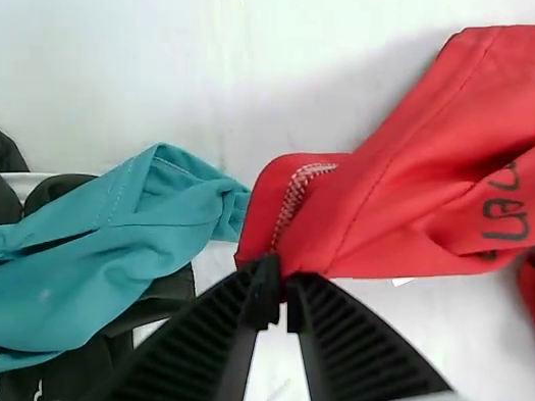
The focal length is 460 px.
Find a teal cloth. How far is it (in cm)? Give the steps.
Position in the image: (62, 271)
Opposite edges: (67, 194), (122, 310)
Span in the image = √((122 − 67)² + (310 − 194)²) = 128 px
Real span ≈ 6.0 cm
Depth = focal length × real span ÷ span in the image = 460 × 6.0 ÷ 128 = 21.6 cm
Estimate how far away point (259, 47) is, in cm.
24.0
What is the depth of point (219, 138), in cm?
24.3
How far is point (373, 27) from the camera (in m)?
0.23
